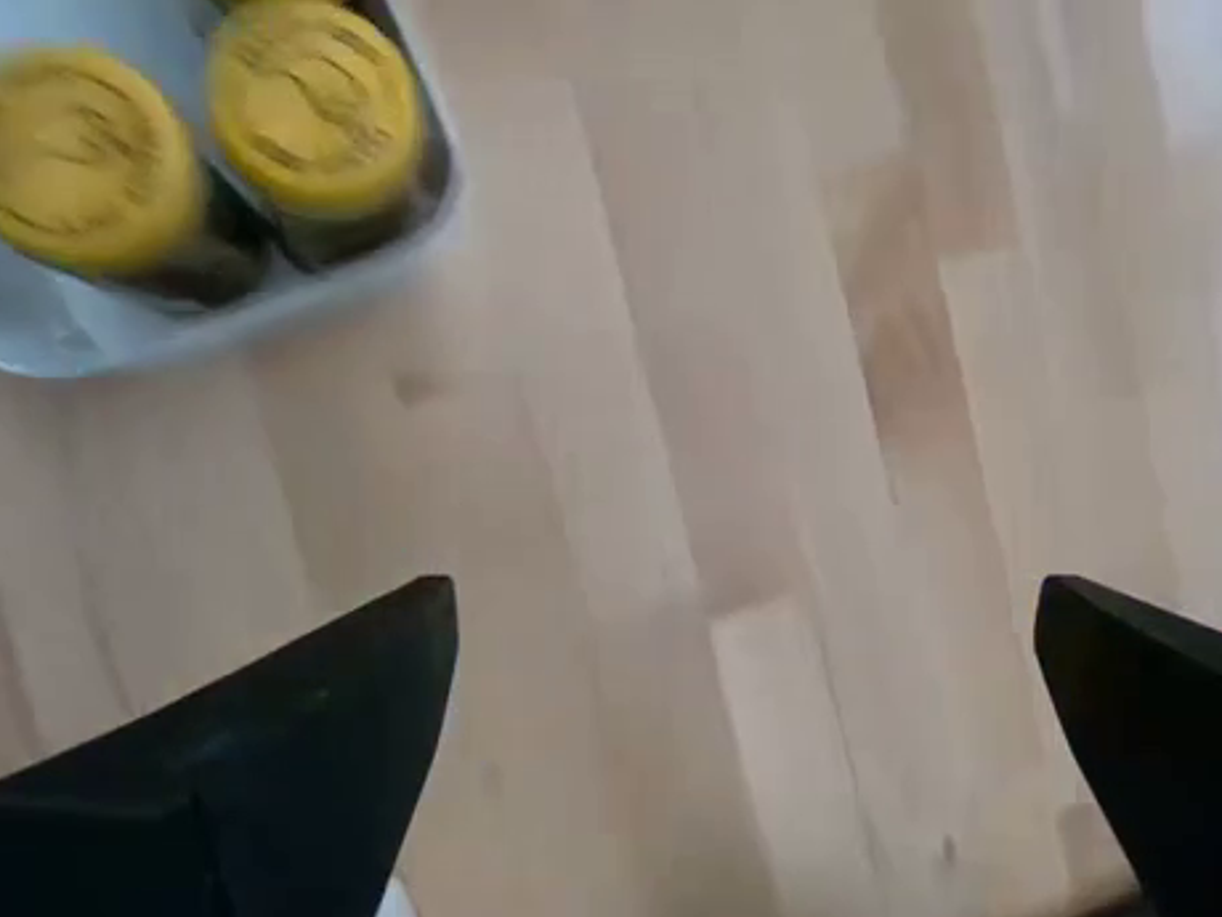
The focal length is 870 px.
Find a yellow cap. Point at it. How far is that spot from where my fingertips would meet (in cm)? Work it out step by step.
Where the fingertips would meet: pixel (751, 618), depth: about 10.9 cm
Yellow cap: pixel (314, 89), depth: about 20.3 cm
Ahead = object depth - fingertip depth = 20.3 - 10.9 = 9.4 cm
Right of the fingertips: about -9.4 cm
Down from the fingertips: about -10.9 cm
Straight-line distance = sqrt(ahead^2 + right^2 + down^2) = sqrt(9.4^2 + (-9.4)^2 + (-10.9)^2) = 17.2 cm
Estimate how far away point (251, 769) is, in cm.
6.5
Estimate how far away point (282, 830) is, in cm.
6.9
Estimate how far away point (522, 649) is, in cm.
33.2
